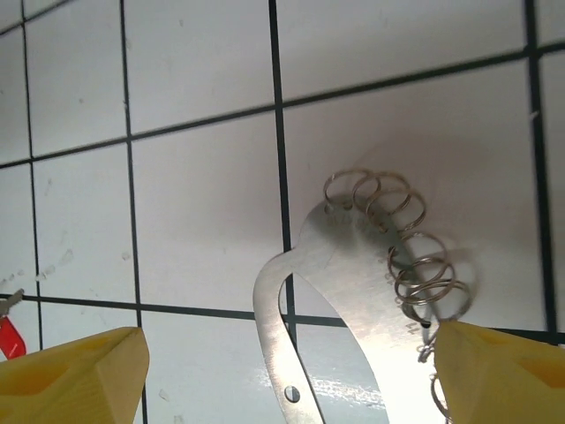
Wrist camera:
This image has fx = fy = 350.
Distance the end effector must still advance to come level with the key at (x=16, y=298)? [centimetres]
13.5 cm
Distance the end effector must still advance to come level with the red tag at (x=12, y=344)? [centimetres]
12.1 cm
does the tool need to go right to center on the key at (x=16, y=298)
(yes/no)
no
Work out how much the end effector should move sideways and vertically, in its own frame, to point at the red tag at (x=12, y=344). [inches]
8.1 in left / 5.2 in down
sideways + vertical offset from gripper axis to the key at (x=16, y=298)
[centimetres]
20.2 cm left / 9.8 cm down
